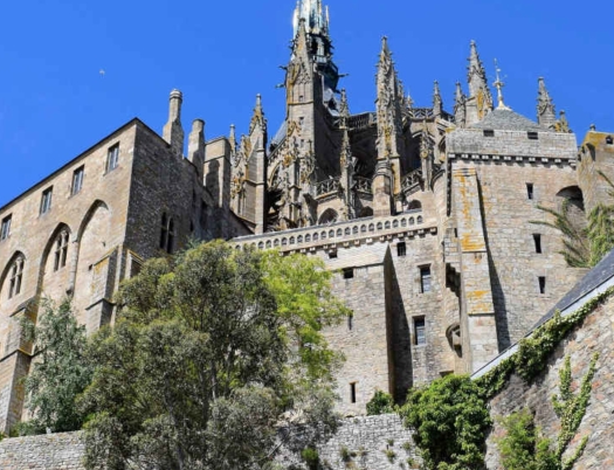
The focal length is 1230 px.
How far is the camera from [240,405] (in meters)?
23.3

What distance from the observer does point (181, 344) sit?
24406 mm

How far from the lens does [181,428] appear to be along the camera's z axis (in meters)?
24.0

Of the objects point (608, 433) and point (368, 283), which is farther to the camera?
point (368, 283)

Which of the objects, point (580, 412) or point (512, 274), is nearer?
point (580, 412)

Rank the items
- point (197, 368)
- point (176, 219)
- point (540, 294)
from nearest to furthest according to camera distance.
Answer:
point (197, 368) → point (540, 294) → point (176, 219)

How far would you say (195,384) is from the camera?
82.3ft

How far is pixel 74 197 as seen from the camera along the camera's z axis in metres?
44.3

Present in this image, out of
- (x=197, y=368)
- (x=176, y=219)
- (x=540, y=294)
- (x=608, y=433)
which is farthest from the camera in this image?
(x=176, y=219)

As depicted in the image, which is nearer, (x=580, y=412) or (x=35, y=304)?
(x=580, y=412)

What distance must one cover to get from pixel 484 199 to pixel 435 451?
21.1 meters

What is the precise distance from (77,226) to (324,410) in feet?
66.5

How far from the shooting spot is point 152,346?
24.6m

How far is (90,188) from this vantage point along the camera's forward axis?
4378 centimetres

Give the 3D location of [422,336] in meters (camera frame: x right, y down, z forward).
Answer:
(3.90, 3.41, 41.09)

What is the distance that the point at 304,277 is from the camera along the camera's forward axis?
117ft

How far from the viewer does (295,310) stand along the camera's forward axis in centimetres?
3320

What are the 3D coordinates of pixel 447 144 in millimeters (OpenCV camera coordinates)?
(4706, -3043, 40925)

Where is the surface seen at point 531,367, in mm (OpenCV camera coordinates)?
(3160, 1871, 17058)

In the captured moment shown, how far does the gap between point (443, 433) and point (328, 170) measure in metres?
50.8

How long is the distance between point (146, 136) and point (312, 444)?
20946mm

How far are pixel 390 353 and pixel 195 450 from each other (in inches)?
655

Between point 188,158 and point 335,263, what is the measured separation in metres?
9.21
